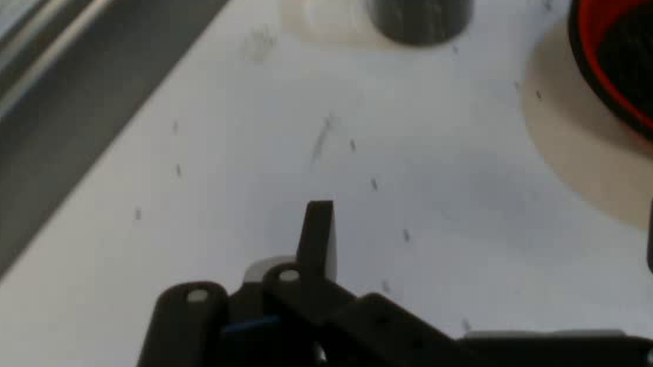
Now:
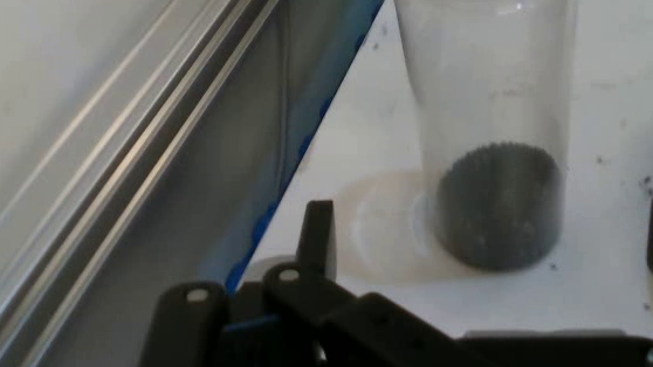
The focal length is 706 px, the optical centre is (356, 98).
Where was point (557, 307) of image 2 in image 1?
[450, 76]
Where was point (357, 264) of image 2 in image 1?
[303, 27]
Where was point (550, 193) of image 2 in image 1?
out of view
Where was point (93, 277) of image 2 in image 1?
[89, 21]
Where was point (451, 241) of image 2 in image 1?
[379, 16]
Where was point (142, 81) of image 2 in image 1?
out of view
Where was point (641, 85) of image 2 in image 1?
out of view
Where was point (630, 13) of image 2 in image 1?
out of view
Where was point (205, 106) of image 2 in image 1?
out of view
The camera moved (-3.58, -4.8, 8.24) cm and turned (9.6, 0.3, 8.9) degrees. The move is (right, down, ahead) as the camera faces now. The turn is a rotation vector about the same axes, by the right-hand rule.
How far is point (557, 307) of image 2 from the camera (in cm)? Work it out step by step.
Match in image 1: (450, 76)
Lens distortion: small
Corrected for the turn = (450, 76) rotated by (-9.6, -0.3, -8.9) degrees = (452, 180)
Parallax in y = 180 − 307 = -127 px
Pixels from centre = 180 − 98 = 82 px
Depth = (focal length × move down − pixels from centre × move ahead) ÷ parallax = (706 × (-4.8) − 82 × 8.24) ÷ (-127) = (-3388.8 − 675.68) ÷ (-127) = -4064.48 ÷ (-127) = 32.0 cm
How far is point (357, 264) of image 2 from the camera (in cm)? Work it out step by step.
Match in image 1: (303, 27)
Lens distortion: small
Corrected for the turn = (303, 27) rotated by (-9.6, -0.3, -8.9) degrees = (298, 154)
Parallax in y = 154 − 264 = -110 px
Pixels from centre = 154 − 98 = 56 px
Depth = (focal length × move down − pixels from centre × move ahead) ÷ parallax = (706 × (-4.8) − 56 × 8.24) ÷ (-110) = (-3388.8 − 461.44) ÷ (-110) = -3850.24 ÷ (-110) = 35.0 cm
